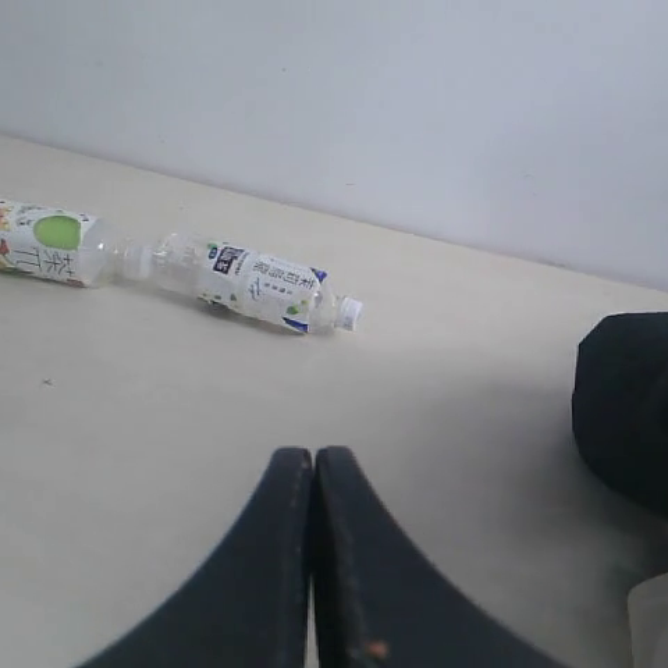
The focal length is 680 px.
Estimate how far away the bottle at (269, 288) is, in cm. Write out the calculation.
Actual size ≈ 24.1 cm
Edges: (129, 245), (358, 316)
Apparent size = √((358 - 129)² + (316 - 245)²) = 240 px
Distance from the camera = focal length · actual size / apparent size = 680 · 24.1 / 240 = 68.3 cm
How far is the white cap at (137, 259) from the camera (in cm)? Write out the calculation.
Actual size ≈ 3.5 cm
Edges: (137, 245), (137, 280)
Apparent size = 280 - 245 = 35 px
Distance from the camera = focal length · actual size / apparent size = 680 · 3.5 / 35 = 68.0 cm
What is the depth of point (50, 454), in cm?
53.4
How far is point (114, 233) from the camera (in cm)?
73.3
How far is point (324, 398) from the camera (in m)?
0.608
